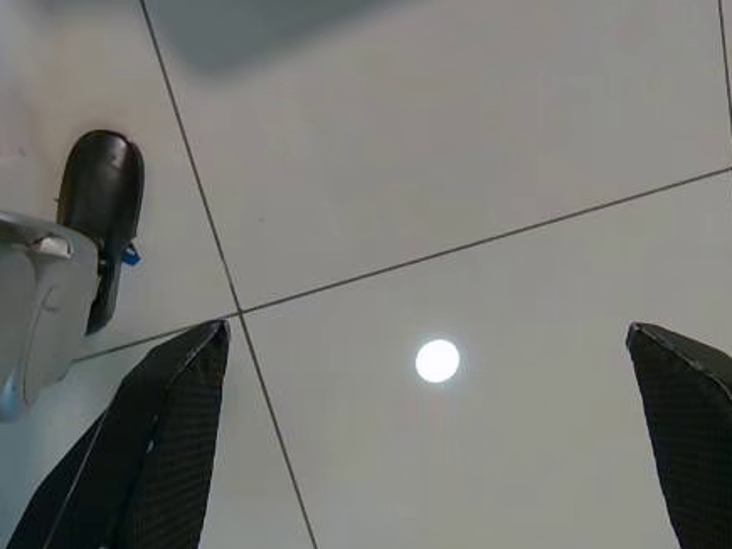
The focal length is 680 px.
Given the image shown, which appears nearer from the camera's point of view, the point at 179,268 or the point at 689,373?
the point at 689,373

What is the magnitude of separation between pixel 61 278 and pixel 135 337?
34.1 cm

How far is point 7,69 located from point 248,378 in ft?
1.219

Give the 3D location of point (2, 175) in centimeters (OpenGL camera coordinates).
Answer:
(-33.6, 9.1, -62.8)

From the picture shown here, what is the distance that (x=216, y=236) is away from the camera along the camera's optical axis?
675 millimetres

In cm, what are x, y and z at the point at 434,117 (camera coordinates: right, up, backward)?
(7.0, 16.0, -68.6)

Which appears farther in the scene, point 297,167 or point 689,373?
point 297,167

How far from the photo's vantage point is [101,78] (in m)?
0.623

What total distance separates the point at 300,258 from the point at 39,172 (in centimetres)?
25.8

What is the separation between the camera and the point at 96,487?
0.074 m

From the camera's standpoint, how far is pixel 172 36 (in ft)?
2.051

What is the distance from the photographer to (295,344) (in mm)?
720

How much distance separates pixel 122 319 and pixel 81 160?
166 mm

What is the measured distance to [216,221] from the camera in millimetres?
671

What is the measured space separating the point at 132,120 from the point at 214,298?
0.623ft

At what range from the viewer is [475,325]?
0.755 meters

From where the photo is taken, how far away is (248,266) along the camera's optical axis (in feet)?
2.255

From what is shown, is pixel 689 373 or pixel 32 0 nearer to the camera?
pixel 689 373

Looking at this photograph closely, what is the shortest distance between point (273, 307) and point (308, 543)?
28.3 cm

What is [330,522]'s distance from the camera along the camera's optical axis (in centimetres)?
77.9

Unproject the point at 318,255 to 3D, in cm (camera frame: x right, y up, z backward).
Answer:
(-4.8, 2.0, -69.7)
